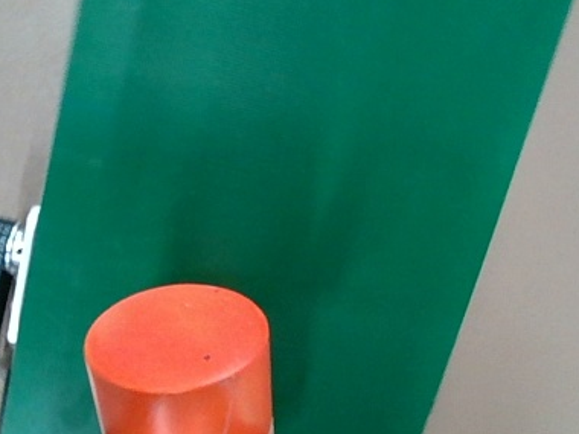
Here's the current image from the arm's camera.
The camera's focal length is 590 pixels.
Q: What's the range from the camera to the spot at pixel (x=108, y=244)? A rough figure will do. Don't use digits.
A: nineteen centimetres
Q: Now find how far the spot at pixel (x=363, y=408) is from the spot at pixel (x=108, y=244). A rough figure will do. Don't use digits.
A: eleven centimetres
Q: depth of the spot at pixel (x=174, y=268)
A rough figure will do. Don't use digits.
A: nineteen centimetres
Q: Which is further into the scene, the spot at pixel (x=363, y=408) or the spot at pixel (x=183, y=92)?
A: the spot at pixel (x=363, y=408)
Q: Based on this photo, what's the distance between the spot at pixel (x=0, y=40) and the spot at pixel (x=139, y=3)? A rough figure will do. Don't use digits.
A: ten centimetres
